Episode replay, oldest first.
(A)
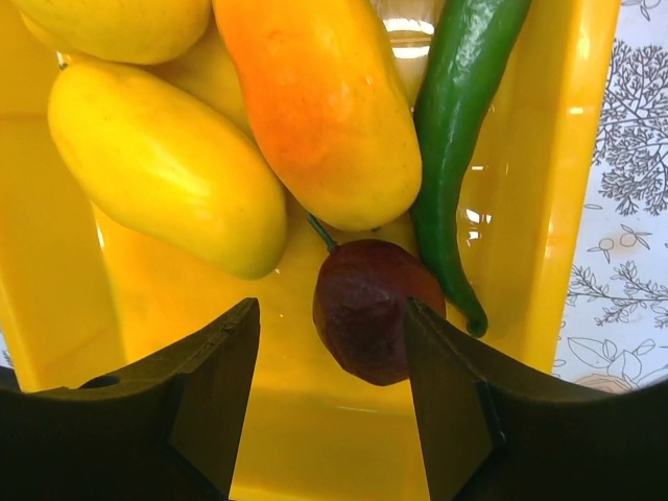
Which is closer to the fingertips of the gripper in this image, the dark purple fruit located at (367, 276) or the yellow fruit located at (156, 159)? The dark purple fruit
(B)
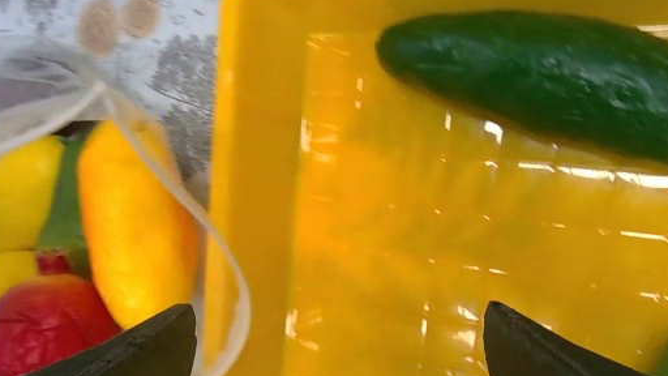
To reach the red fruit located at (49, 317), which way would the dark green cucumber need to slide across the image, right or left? Left
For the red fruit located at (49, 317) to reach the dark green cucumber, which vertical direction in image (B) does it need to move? Up
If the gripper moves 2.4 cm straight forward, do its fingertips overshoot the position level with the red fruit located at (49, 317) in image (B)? No
